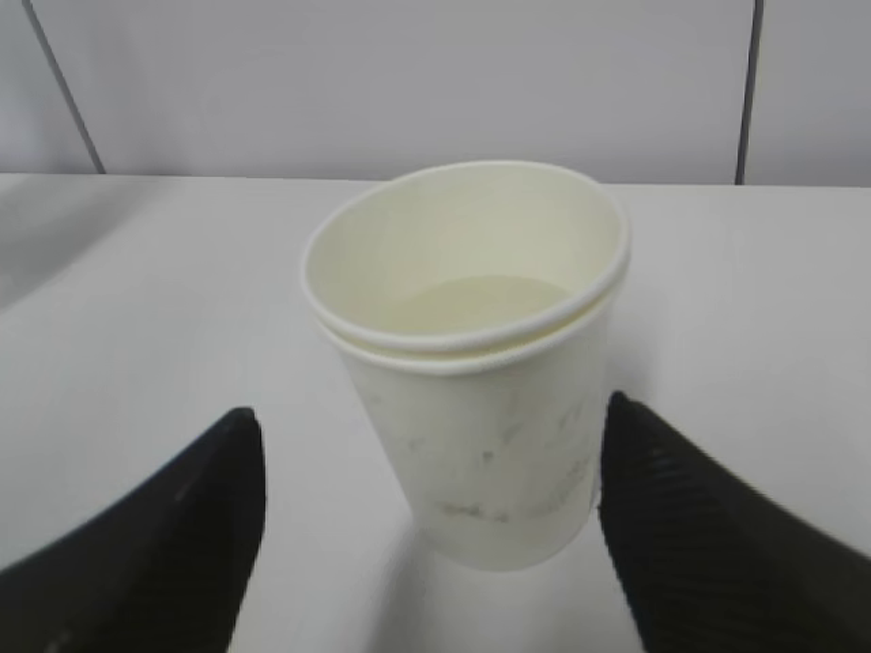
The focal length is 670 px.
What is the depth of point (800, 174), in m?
0.319
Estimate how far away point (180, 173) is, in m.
0.453
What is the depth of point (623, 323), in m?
0.252
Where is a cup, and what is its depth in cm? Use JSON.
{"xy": [460, 286], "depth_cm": 19.5}
